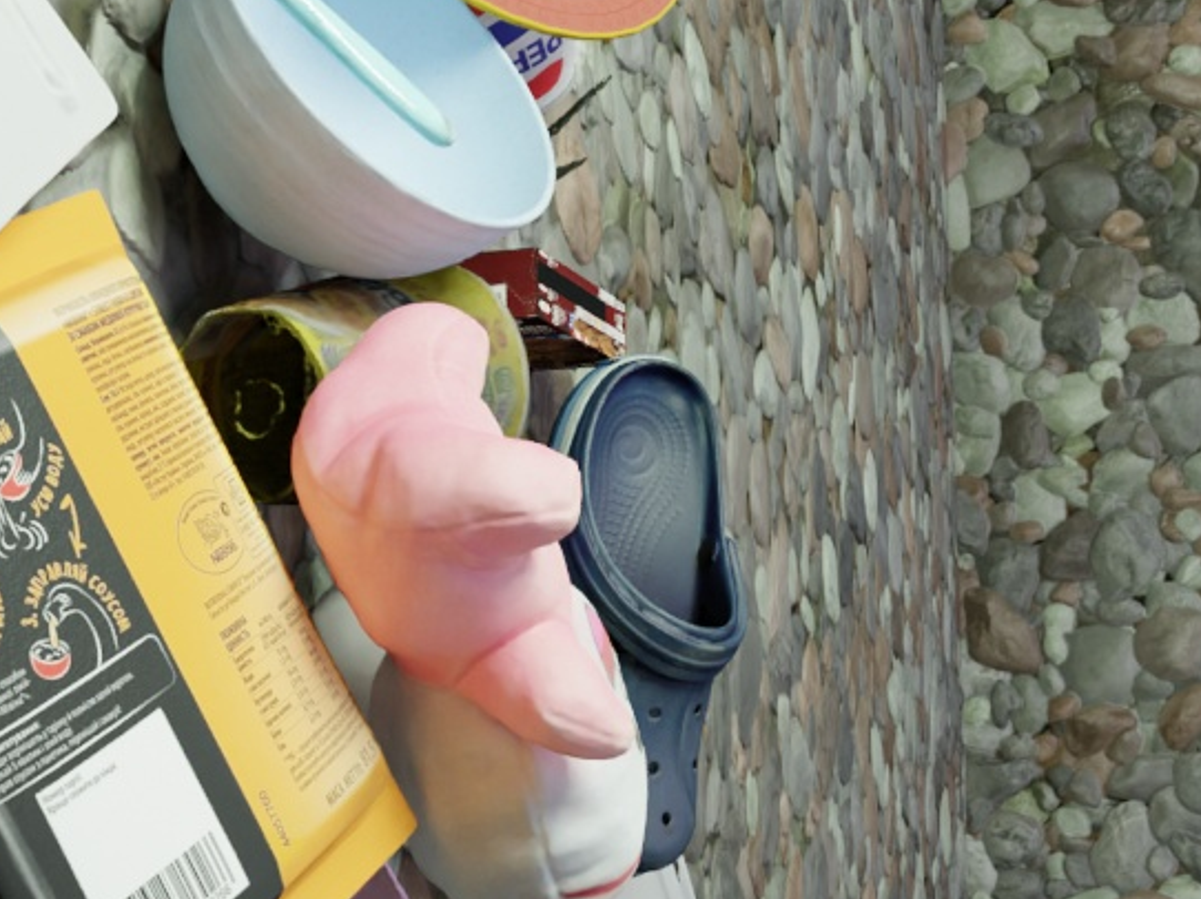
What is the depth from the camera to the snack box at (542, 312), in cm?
98.2
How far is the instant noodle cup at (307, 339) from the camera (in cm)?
72.1
